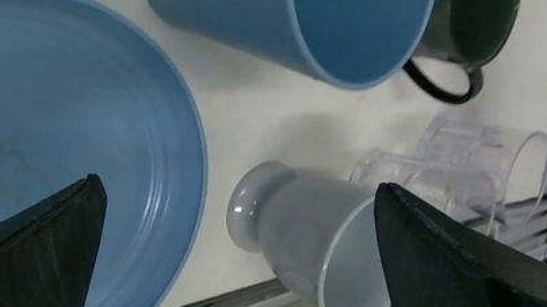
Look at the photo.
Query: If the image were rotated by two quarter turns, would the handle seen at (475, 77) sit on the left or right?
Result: Left
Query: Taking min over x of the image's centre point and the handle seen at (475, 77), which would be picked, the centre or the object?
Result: The centre
